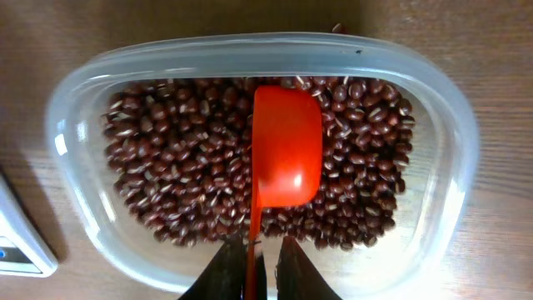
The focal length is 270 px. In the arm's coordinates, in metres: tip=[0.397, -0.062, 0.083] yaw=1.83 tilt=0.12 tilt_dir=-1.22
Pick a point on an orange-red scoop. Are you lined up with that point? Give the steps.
Orange-red scoop: at (286, 146)
Spot straight below the gripper: (271, 205)
Gap right in the picture ≈ 0.005 m
Gap up in the picture ≈ 0.028 m
Picture right, in the arm's axes = (cos(yaw), sin(yaw)) = (cos(1.83), sin(1.83)) = (-0.256, 0.967)
Picture up, in the arm's axes = (-sin(yaw), cos(yaw)) = (-0.967, -0.256)
Move = gap right * picture right + gap up * picture up = 0.005 * (-0.256, 0.967) + 0.028 * (-0.967, -0.256) = (-0.028, -0.002) m
New position = tip + move = (0.397, -0.062) + (-0.028, -0.002) = (0.369, -0.064) m
Distance to move = sqrt((-0.028)^2 + (-0.002)^2) = 0.028 m
Lined up (within 0.02 m)? 0.028 >= 0.02, so no
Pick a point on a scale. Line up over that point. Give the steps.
Scale: at (20, 249)
Spot straight below the gripper: (271, 205)
Gap right in the picture ≈ -0.225 m
Gap up in the picture ≈ -0.109 m
Picture right, in the arm's axes = (cos(yaw), sin(yaw)) = (cos(1.83), sin(1.83)) = (-0.256, 0.967)
Picture up, in the arm's axes = (-sin(yaw), cos(yaw)) = (-0.967, -0.256)
Move = gap right * picture right + gap up * picture up = -0.225 * (-0.256, 0.967) + (-0.109) * (-0.967, -0.256) = (0.163, -0.190) m
New position = tip + move = (0.397, -0.062) + (0.163, -0.190) = (0.560, -0.252) m
Distance to move = sqrt(0.163^2 + (-0.190)^2) = 0.250 m
Lined up already (within 0.02 m)? 0.250 >= 0.02, so no
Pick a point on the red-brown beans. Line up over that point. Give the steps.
Red-brown beans: at (174, 167)
Spot straight below the gripper: (271, 205)
Gap right in the picture ≈ -0.047 m
Gap up in the picture ≈ 0.010 m
Picture right, in the arm's axes = (cos(yaw), sin(yaw)) = (cos(1.83), sin(1.83)) = (-0.256, 0.967)
Picture up, in the arm's axes = (-sin(yaw), cos(yaw)) = (-0.967, -0.256)
Move = gap right * picture right + gap up * picture up = -0.047 * (-0.256, 0.967) + 0.010 * (-0.967, -0.256) = (0.002, -0.048) m
New position = tip + move = (0.397, -0.062) + (0.002, -0.048) = (0.399, -0.110) m
Distance to move = sqrt(0.002^2 + (-0.048)^2) = 0.048 m
Lined up already (within 0.02 m)? 0.048 >= 0.02, so no
